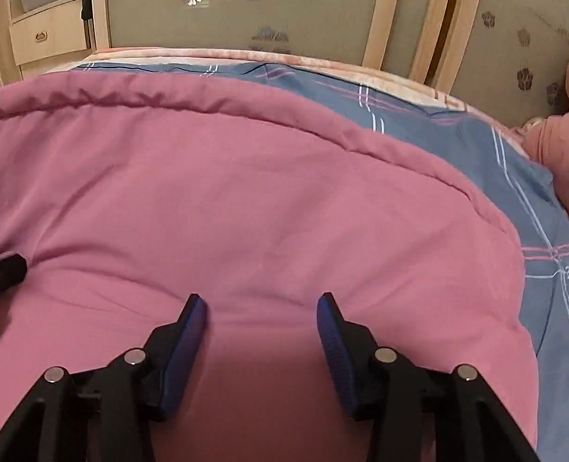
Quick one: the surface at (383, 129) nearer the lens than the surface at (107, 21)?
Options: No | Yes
Yes
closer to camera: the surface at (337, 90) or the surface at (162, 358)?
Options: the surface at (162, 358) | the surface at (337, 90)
the surface at (162, 358)
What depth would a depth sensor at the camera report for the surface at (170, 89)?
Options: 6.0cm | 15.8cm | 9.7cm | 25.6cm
15.8cm
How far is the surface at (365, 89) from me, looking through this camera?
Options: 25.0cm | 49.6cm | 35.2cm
49.6cm
